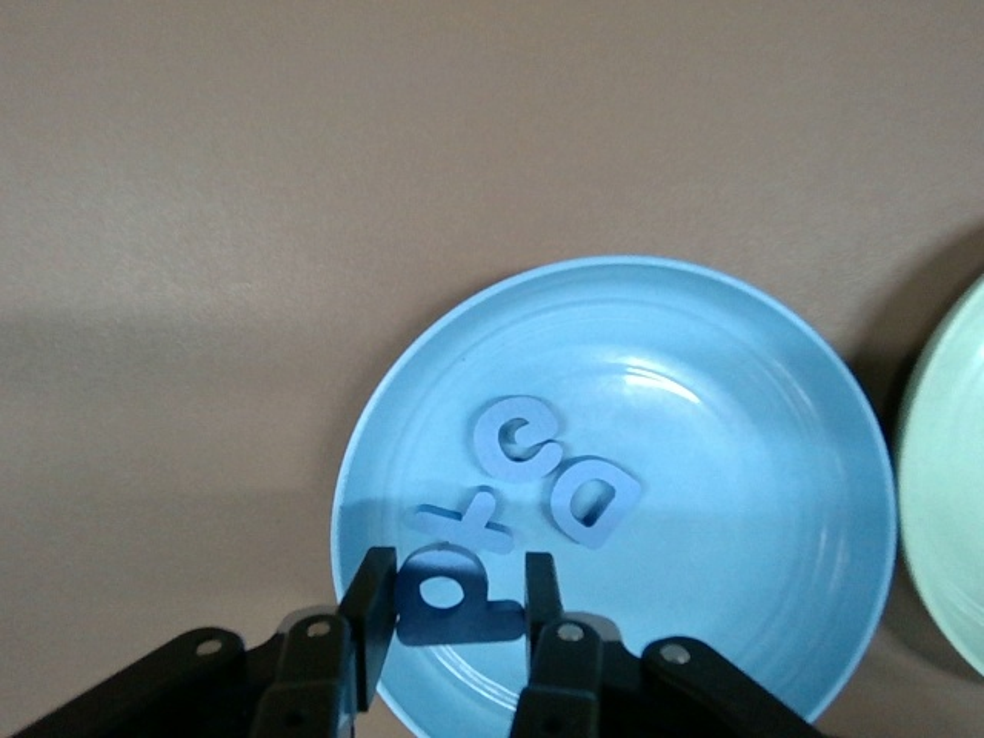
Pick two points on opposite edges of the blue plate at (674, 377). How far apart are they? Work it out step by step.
Actual size ≈ 18.3 cm
Edge pixels: (377, 390), (895, 531)
Size in the image = √((895 − 377)² + (531 − 390)²) = 537 px
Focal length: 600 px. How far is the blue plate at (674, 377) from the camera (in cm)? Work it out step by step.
Depth = focal length × actual size / size in the image = 600 × 18.3 / 537 = 20.4 cm
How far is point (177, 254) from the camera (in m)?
0.217
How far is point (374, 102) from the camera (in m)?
0.214
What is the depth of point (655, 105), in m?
0.217
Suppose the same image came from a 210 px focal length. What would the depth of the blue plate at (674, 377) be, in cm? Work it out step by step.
Depth = focal length × actual size / size in the image = 210 × 18.3 / 537 = 7.2 cm
